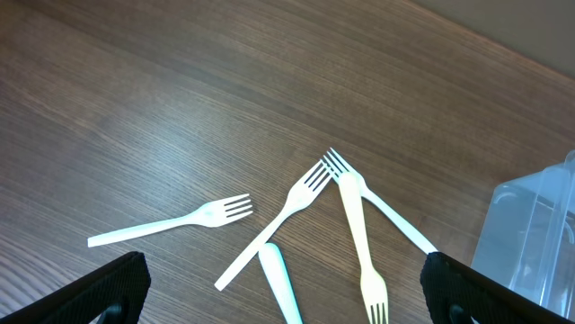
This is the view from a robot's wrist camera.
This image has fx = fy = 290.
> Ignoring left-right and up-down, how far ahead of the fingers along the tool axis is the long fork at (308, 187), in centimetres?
21.1
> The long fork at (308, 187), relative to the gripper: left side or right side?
right
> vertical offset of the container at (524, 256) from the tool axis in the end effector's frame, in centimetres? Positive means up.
-12.0
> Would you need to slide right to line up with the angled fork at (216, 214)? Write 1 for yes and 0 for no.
0
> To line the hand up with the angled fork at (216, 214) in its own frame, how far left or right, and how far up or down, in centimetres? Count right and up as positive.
-7.5, -11.3
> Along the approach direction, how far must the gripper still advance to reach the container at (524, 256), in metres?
0.127
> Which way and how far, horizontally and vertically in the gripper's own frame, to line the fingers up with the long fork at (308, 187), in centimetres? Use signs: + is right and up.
2.3, -9.7
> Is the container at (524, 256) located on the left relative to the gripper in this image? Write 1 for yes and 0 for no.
0
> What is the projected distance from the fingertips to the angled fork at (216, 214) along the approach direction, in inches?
7.2
